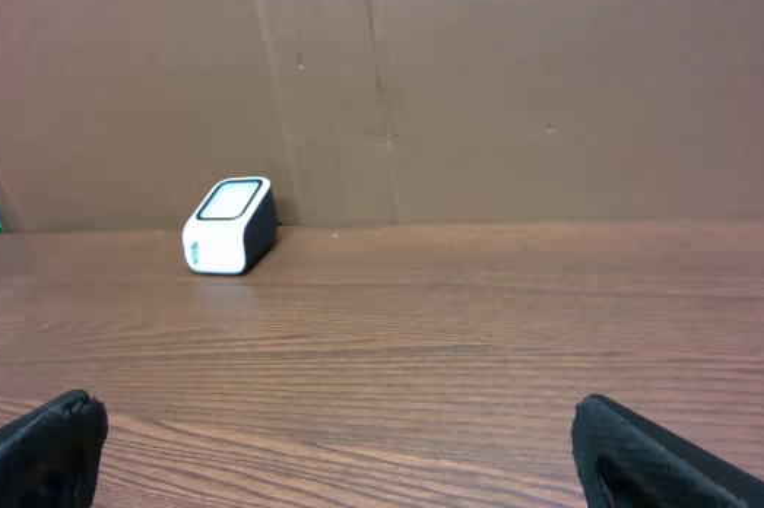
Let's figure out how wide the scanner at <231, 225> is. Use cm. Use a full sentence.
The span of the scanner at <231, 225> from edge to edge is 12.1 centimeters.

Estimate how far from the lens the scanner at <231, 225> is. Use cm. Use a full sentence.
Looking through the camera, the scanner at <231, 225> is about 57.4 centimeters away.

